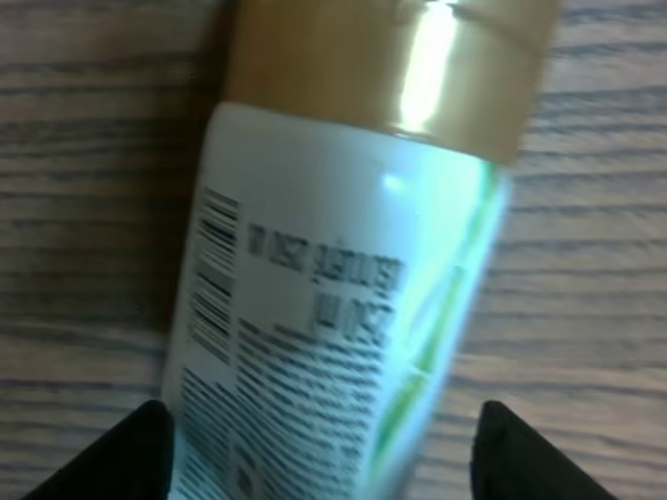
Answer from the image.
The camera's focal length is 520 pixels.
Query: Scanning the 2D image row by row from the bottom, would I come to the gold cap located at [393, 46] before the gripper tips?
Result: No
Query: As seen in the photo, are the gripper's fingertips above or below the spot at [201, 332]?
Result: Below
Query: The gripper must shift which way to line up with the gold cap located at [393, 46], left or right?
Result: Right
